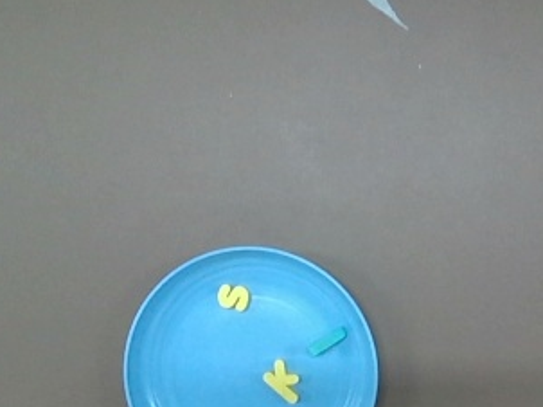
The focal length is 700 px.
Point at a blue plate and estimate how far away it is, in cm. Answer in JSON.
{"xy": [202, 346], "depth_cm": 55.5}
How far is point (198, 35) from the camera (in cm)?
54.6
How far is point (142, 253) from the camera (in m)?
0.559
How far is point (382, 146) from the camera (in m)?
0.549
